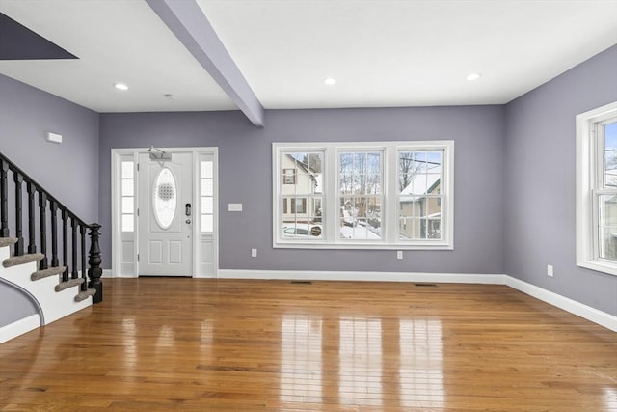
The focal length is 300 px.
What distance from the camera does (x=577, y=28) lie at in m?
2.54

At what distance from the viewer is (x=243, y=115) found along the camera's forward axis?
4.83 metres

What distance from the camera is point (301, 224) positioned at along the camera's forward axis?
4.88m

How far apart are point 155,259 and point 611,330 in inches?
228

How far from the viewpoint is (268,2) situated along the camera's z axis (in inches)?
87.0

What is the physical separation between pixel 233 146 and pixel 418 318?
141 inches

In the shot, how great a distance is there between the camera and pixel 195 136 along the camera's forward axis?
4.85 metres

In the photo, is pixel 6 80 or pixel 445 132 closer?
pixel 6 80

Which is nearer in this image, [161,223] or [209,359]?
[209,359]

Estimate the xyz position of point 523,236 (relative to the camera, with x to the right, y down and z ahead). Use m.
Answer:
(2.96, 0.43, 4.14)

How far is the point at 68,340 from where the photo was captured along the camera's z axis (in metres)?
2.66

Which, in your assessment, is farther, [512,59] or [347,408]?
[512,59]

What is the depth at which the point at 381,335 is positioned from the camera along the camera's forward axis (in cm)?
275

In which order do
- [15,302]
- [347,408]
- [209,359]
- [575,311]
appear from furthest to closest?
[575,311], [15,302], [209,359], [347,408]

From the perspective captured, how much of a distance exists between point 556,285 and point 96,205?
6580 mm

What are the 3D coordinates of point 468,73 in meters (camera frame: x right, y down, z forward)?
(1.83, -1.52, 3.46)

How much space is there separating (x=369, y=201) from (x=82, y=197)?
443 cm

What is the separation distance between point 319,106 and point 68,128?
3.66 m

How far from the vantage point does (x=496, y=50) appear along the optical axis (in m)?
2.93

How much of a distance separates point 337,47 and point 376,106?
191cm

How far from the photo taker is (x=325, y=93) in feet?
13.3

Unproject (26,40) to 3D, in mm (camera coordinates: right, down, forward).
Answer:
(-2746, -1615, 2926)

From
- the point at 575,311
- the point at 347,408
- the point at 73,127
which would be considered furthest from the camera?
the point at 73,127
